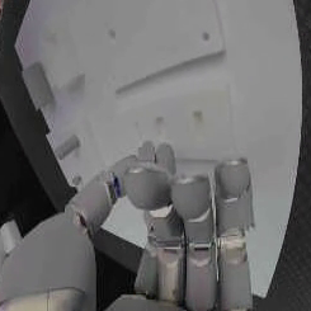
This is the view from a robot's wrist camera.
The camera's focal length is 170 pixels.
Range to the board at (189, 20)?
a) 11.2 centimetres b) 5.8 centimetres
Answer:
a
Which of the surface at (40, 87) and the surface at (195, 149) is at the front, depth-wise?
a) the surface at (195, 149) b) the surface at (40, 87)
Answer:
a
distance camera the surface at (188, 155)
a) 10.4 centimetres b) 15.6 centimetres
Answer:
b
